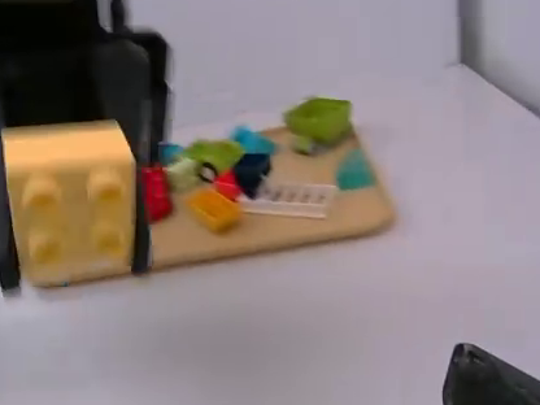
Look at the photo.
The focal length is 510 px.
If we only count the gripper's forward direction, how far is the pale yellow block at column 70, row 173 from the fingertips? Measure in cm. Roughly is fine. Reply in plain English. Answer: Projected onto the approach axis, the distance from the fingertips to the pale yellow block at column 70, row 173 comes to 5 centimetres.
In the wrist view, how should the gripper be shifted to sit in line with the pale yellow block at column 70, row 173? Measure in cm. Roughly is fine. Reply in plain English. Answer: Lining the jaws up with the pale yellow block at column 70, row 173 requires a translation of 3 centimetres left and 2 centimetres up.
